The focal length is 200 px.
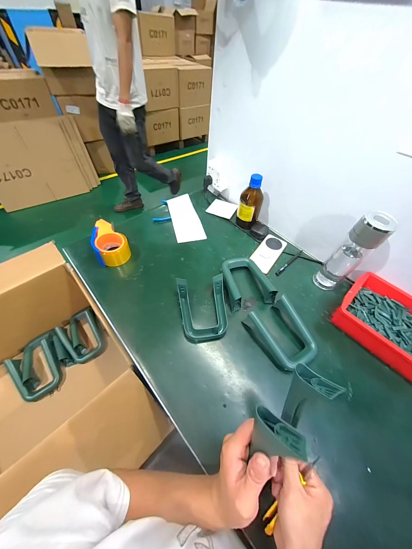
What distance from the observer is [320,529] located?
0.824 feet

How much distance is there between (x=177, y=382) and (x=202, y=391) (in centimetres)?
5.8

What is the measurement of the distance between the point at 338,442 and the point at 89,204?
231.0 centimetres

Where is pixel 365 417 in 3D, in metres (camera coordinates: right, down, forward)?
(0.331, 0.298, 0.412)

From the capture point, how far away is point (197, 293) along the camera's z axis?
57.1 cm

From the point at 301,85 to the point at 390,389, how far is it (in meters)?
0.74

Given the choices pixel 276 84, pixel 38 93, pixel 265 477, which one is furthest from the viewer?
pixel 38 93

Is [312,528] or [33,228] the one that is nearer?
[312,528]

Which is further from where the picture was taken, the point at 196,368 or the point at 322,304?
the point at 322,304

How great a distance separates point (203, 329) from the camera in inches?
19.39

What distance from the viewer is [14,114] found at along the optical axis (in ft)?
5.04

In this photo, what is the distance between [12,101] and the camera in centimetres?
148.4

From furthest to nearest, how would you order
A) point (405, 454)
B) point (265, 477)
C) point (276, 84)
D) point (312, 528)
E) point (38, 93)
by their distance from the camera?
point (38, 93) → point (276, 84) → point (405, 454) → point (312, 528) → point (265, 477)

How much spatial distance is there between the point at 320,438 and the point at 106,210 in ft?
7.13

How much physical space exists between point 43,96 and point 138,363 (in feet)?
7.41

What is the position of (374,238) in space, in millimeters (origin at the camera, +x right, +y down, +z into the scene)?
(375, -79, 441)

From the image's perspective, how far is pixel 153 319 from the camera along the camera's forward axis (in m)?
0.52

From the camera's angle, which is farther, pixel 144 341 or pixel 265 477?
pixel 144 341

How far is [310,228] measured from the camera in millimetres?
644

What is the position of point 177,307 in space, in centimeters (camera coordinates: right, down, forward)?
(-7.8, 8.9, 53.6)

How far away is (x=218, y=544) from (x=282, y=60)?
896mm

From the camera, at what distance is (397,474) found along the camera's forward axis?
37.0cm

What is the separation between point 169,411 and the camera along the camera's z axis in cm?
40.4
